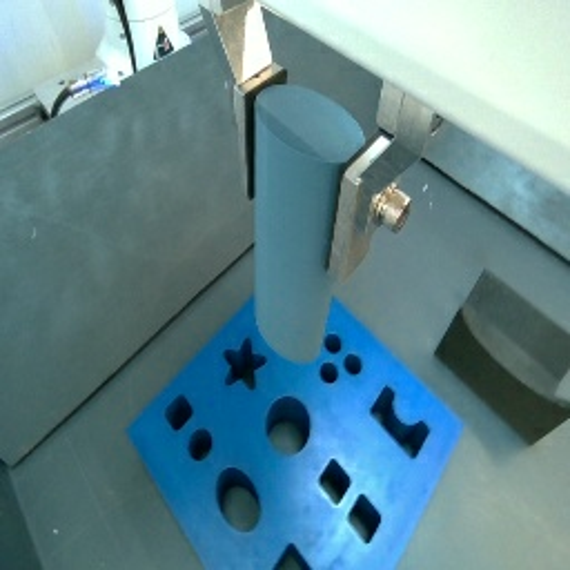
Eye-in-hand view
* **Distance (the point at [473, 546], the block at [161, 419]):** 31.0 centimetres
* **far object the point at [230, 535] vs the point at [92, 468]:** The point at [92, 468]
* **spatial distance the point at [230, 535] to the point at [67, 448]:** 20.3 centimetres
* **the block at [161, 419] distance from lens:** 33.2 centimetres
